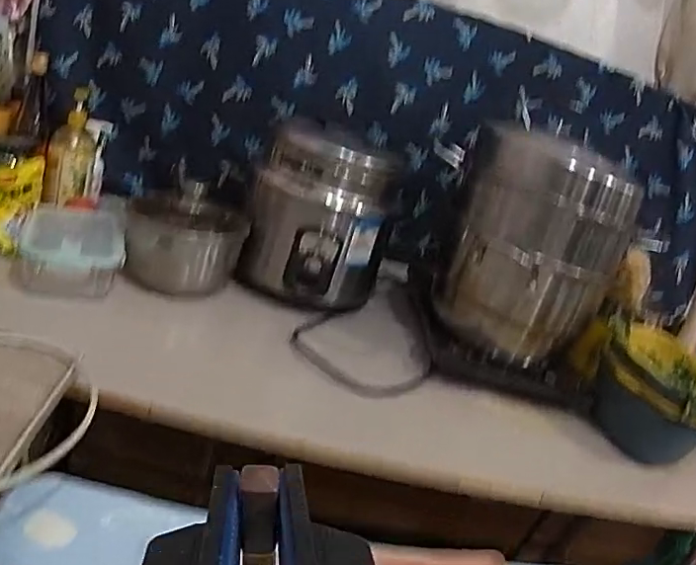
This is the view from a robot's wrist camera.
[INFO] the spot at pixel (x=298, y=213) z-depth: 34.6 in.
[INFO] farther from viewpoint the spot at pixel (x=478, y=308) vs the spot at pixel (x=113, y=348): The spot at pixel (x=478, y=308).
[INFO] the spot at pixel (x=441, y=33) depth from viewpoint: 41.1 in.
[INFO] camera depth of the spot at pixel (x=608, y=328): 39.2 in.
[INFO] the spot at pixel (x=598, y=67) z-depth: 42.3 in.
